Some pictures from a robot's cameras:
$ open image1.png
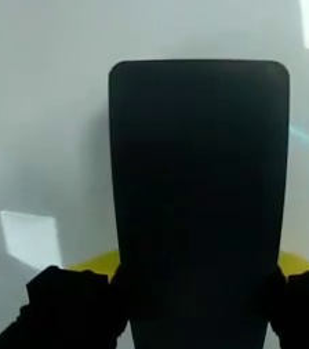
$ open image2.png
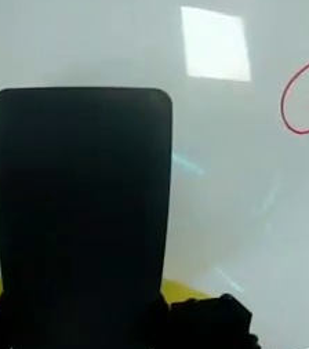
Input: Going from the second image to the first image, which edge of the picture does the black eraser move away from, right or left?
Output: left
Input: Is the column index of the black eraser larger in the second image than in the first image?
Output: no
